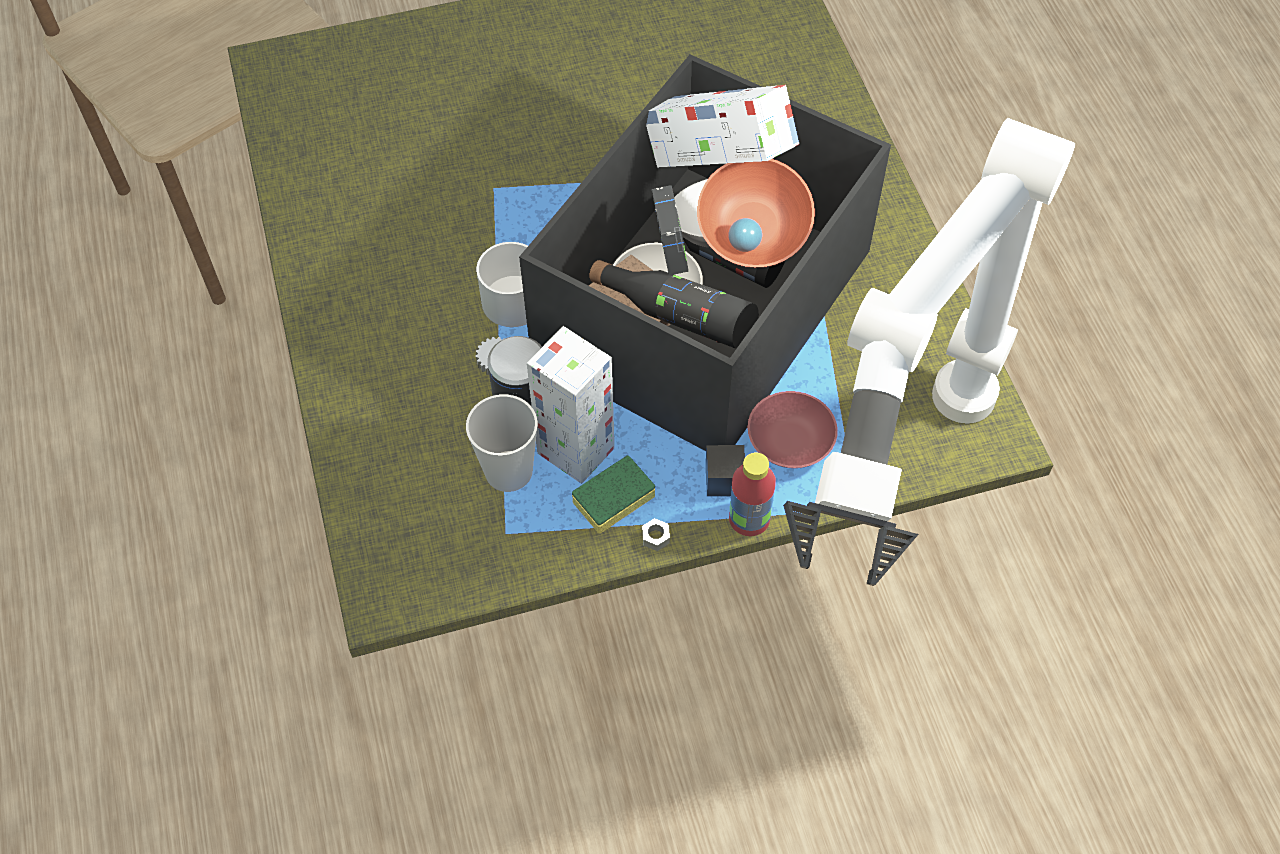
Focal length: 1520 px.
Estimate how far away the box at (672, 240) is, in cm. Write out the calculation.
True size ~ 11.1 cm
Edges: (661, 187), (679, 273)
Size in the image = sqrt((679 - 661)**2 + (273 - 187)**2) = 88 px
Distance from the camera = focal length * true size / size in the image = 1520 * 11.1 / 88 = 191.7 cm
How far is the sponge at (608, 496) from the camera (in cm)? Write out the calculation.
True size ~ 9.4 cm
Edges: (583, 514), (644, 473)
Size in the image = sqrt((644 - 583)**2 + (514 - 473)**2) = 73 px
Distance from the camera = focal length * true size / size in the image = 1520 * 9.4 / 73 = 195.7 cm
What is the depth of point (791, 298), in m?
1.853
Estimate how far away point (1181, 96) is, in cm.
339.2
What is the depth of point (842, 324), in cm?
205.6
